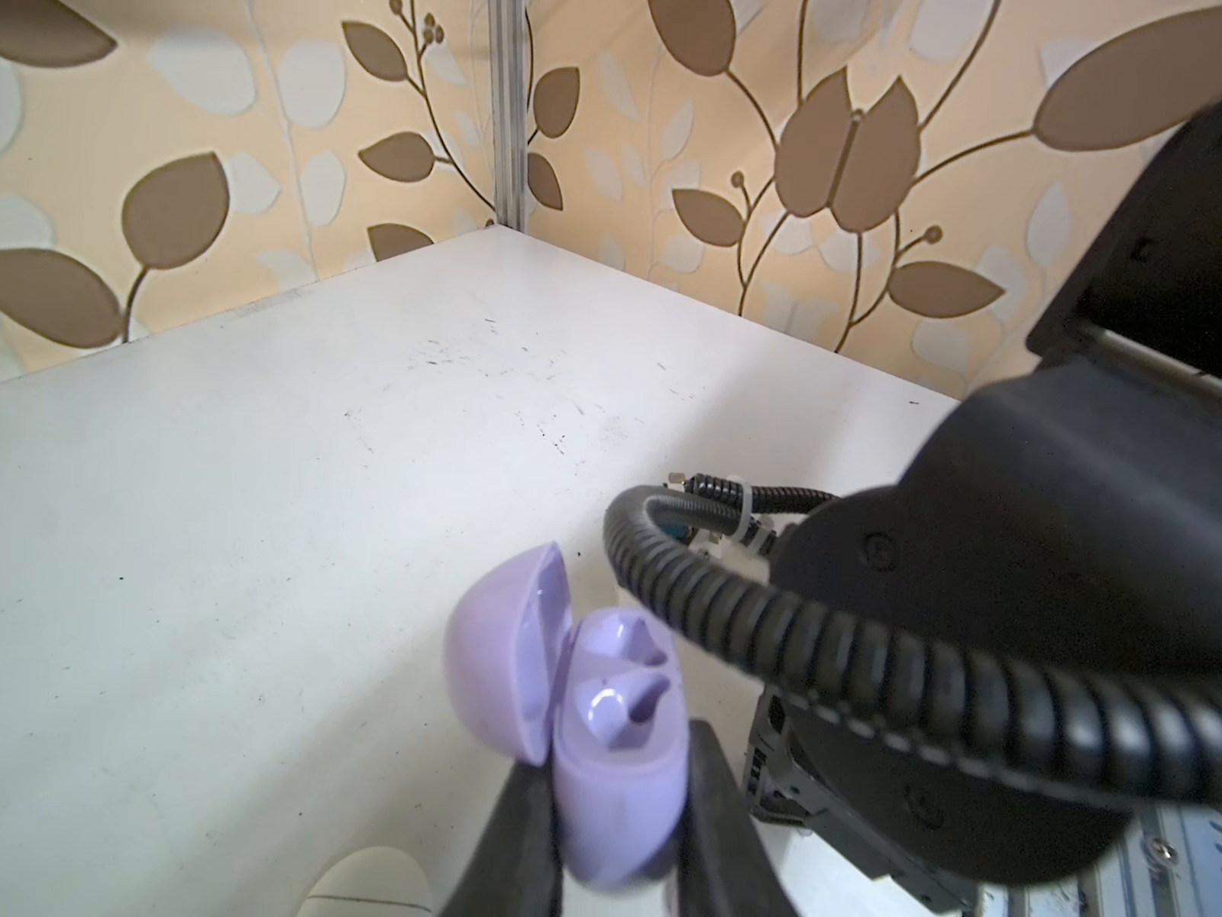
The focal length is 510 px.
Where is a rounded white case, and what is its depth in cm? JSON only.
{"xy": [365, 881], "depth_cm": 19.5}
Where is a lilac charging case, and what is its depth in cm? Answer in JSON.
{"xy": [604, 763], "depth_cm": 7.0}
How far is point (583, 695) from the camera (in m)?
0.080
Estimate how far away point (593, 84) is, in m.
0.680
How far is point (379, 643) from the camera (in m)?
0.284
